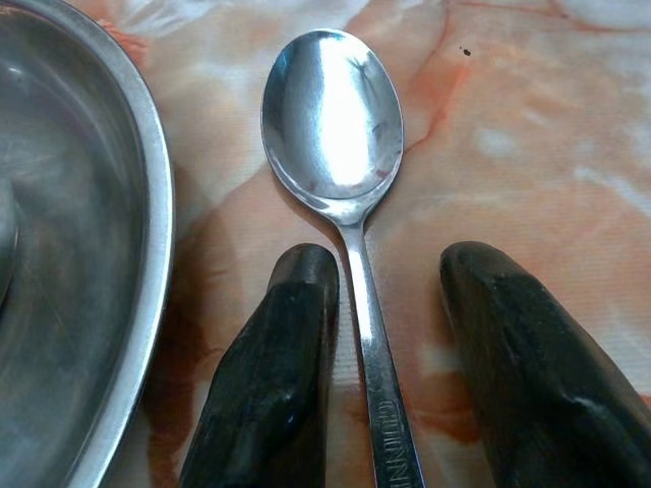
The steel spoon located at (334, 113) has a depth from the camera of 11.4 centimeters.
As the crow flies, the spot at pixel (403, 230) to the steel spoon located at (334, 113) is 3.8 centimeters.
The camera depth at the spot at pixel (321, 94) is 11.5 centimeters.
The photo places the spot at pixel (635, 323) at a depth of 9.9 centimeters.
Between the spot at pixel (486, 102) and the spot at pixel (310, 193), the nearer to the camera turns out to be the spot at pixel (310, 193).
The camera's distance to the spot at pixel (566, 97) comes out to 12.7 centimeters.
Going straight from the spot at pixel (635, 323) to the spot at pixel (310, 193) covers 8.6 centimeters.
